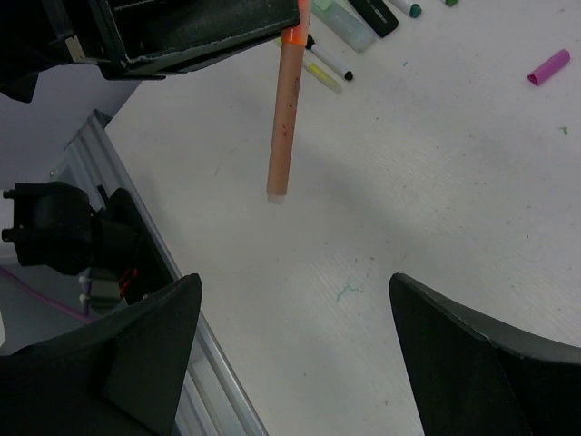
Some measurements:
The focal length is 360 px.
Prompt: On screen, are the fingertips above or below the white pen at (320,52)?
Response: In the image, the fingertips are below the white pen at (320,52).

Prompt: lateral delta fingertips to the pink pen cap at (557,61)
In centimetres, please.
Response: Looks like 21.7 cm to the right.

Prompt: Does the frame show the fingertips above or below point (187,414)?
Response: The fingertips appear above point (187,414) in the frame.

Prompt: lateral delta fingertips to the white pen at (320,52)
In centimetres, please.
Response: Looks like 2.7 cm to the right.

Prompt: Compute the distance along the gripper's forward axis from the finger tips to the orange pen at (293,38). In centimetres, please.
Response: 8.1 cm ahead.

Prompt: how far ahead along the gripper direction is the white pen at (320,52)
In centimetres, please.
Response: Around 33.6 cm to go.

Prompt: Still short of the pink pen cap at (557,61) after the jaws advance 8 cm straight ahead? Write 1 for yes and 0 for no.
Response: 1

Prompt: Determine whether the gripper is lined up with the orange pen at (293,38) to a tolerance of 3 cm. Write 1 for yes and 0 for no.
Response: 0

